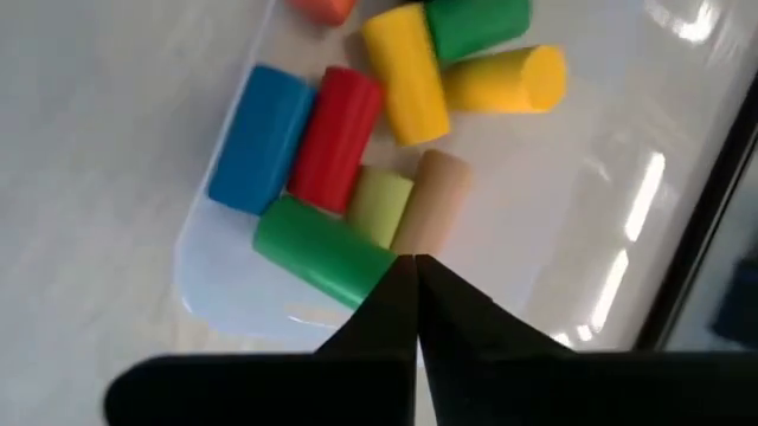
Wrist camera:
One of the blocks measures 2.7cm across.
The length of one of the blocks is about 6.1cm.
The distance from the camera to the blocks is 16.9cm.
